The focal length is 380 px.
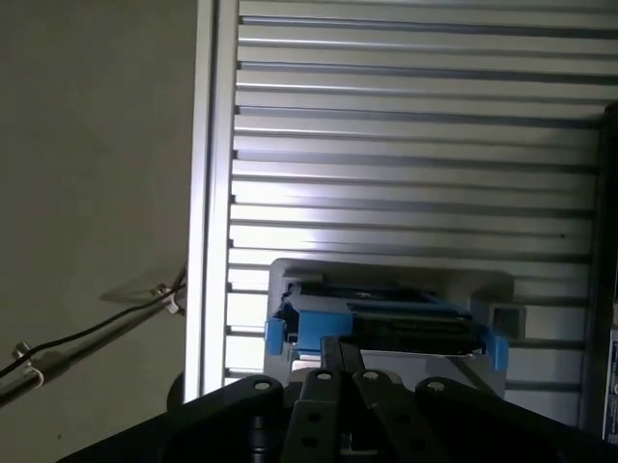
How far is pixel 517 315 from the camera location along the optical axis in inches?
11.73

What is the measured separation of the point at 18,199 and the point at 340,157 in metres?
1.194

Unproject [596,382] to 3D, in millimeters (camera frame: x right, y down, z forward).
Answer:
(249, 126, 326)

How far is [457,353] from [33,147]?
4.395 feet

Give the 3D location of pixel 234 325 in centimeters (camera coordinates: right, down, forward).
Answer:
(-6.7, 8.1, 34.7)

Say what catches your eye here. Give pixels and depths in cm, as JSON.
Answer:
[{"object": "disk", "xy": [405, 323], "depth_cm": 19.3}]

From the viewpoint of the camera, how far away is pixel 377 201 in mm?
338

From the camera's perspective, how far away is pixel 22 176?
1129mm

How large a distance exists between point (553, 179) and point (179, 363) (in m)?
1.099

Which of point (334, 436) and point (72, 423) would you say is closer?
point (334, 436)

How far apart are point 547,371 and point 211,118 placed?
0.378 meters

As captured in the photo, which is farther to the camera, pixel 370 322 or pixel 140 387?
pixel 140 387

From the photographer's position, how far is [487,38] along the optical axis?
332mm

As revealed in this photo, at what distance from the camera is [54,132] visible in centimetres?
112.8

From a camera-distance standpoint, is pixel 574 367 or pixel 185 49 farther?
pixel 185 49

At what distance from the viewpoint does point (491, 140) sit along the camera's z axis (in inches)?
13.13

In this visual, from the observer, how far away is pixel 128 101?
3.664ft

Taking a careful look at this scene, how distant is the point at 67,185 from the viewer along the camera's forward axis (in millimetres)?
1129
